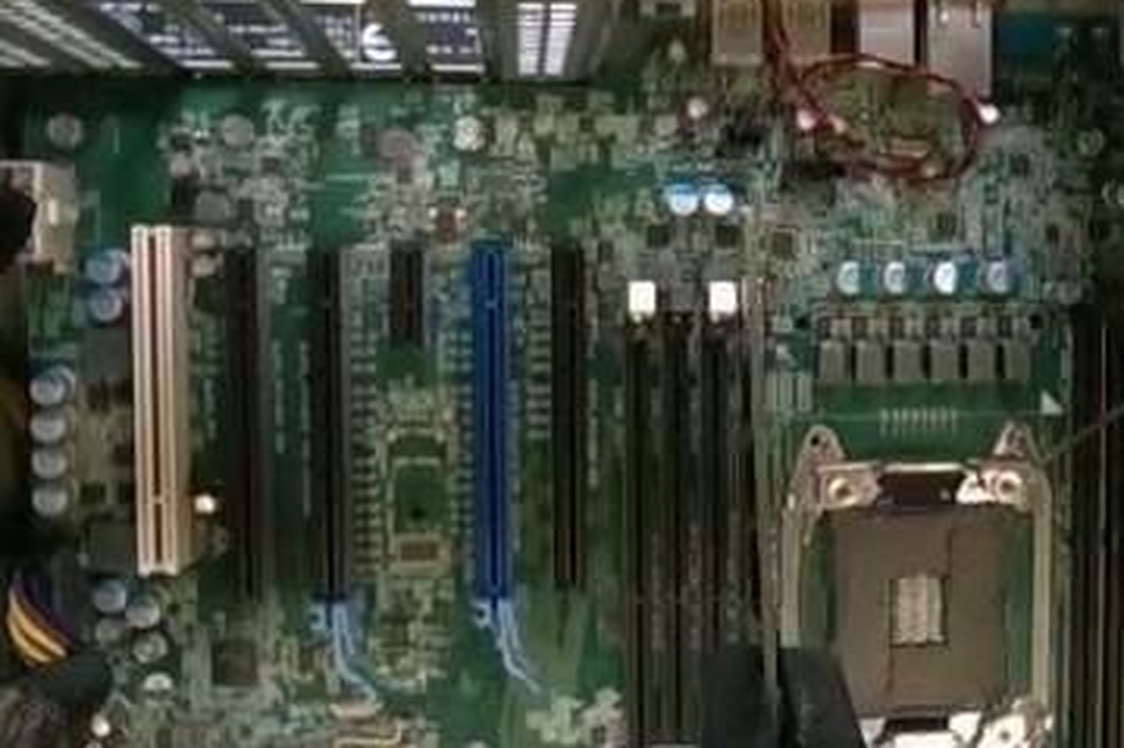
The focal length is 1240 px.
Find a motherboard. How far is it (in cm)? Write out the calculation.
Pixel: (471, 405)
Edges: (28, 501), (1101, 407)
Size in the image = √((1101 − 28)² + (501 − 407)²) = 1077 px
Actual size ≈ 28.5 cm
Depth = focal length × actual size / size in the image = 1240 × 28.5 / 1077 = 32.8 cm
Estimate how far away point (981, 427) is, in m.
0.344
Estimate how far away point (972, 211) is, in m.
0.343
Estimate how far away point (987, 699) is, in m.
0.346
